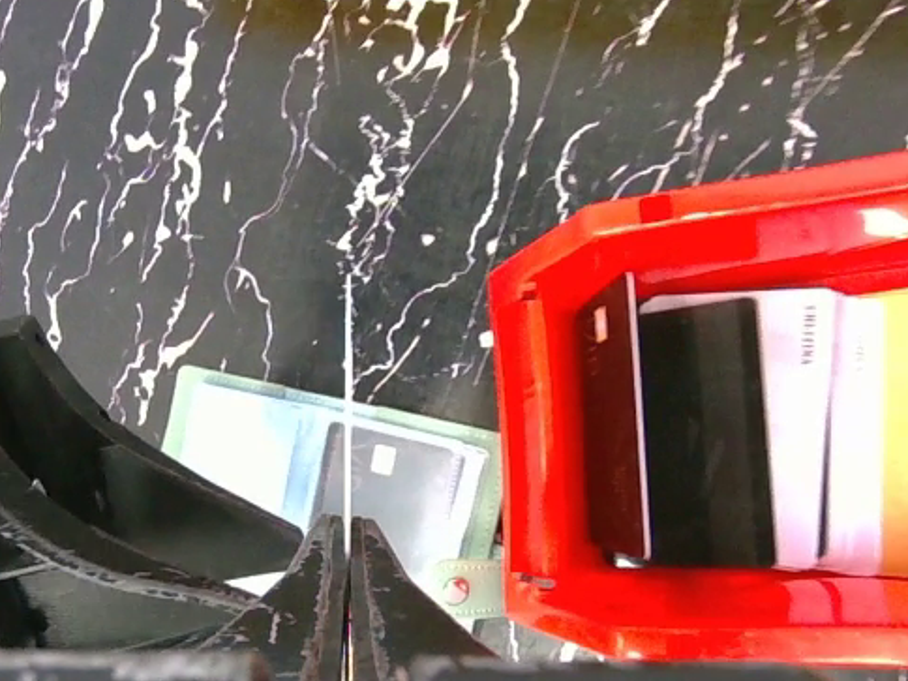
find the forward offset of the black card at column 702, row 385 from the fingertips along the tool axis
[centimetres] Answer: 8.5 cm
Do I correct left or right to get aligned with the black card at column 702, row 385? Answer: Right
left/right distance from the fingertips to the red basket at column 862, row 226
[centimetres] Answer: Right: 13.1 cm
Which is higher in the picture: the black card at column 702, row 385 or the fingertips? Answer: The black card at column 702, row 385
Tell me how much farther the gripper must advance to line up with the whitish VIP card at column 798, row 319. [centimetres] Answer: 9.2 cm
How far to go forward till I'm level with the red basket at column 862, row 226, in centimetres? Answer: 8.1 cm
